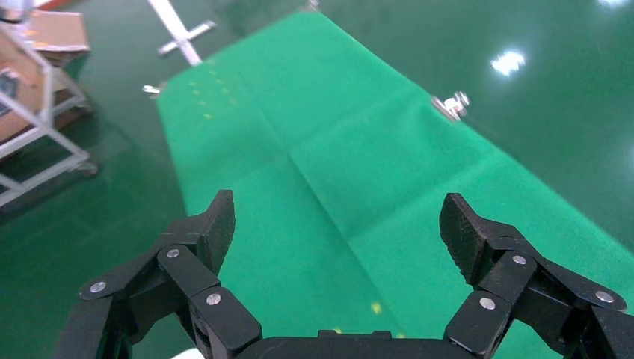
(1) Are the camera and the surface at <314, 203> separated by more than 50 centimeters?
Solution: yes
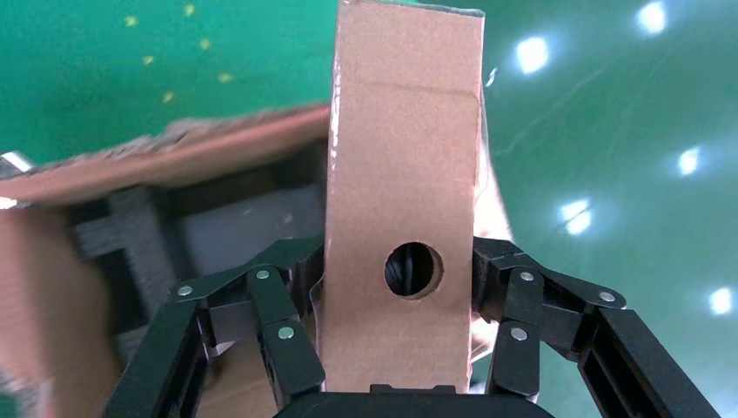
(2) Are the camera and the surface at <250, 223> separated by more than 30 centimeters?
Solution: yes
